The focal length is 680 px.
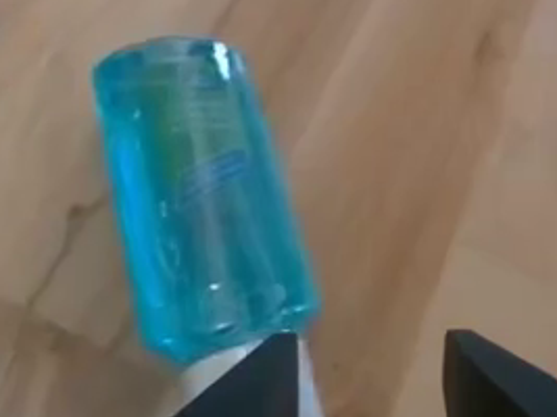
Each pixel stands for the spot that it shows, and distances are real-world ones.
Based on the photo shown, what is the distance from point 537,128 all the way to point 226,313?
4.11 inches

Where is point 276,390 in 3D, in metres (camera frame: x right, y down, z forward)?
(0.000, 0.022, 0.082)

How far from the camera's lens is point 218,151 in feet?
0.45

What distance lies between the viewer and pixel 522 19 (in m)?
0.20

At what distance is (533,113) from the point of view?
0.18m

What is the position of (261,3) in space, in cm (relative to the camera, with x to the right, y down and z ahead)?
(-0.4, -5.5, 18.4)

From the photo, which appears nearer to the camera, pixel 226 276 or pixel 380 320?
pixel 226 276

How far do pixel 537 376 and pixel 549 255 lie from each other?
0.08 metres

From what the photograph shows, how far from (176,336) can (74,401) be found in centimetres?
2.6

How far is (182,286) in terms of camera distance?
0.13 meters

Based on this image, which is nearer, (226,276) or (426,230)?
(226,276)

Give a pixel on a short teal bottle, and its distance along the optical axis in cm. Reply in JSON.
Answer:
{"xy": [199, 192], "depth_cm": 13.2}

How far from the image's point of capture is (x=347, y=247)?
15.4cm

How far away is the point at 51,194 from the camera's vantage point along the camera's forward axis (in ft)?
0.49

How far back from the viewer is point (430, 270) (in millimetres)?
155

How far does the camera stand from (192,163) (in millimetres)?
135

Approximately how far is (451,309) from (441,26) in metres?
0.08

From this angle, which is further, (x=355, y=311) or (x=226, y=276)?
(x=355, y=311)
